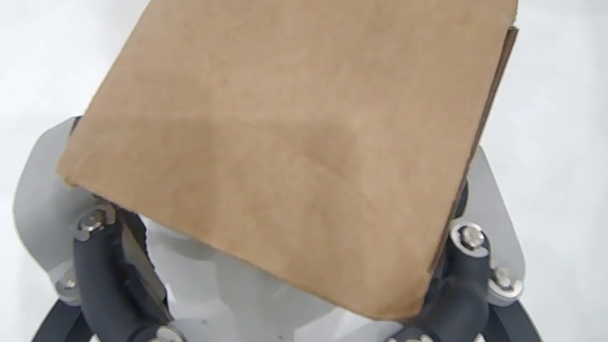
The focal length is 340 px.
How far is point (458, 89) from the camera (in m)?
0.080
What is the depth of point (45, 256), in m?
0.075
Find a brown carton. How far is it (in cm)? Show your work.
Location: (295, 104)
Edge pixels: (140, 17), (467, 165)
Apparent size = √((467 - 140)² + (165 - 17)²) = 359 px
Actual size ≈ 8.2 cm
Distance = focal length × actual size / apparent size = 340 × 8.2 / 359 = 7.8 cm
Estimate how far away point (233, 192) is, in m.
0.070
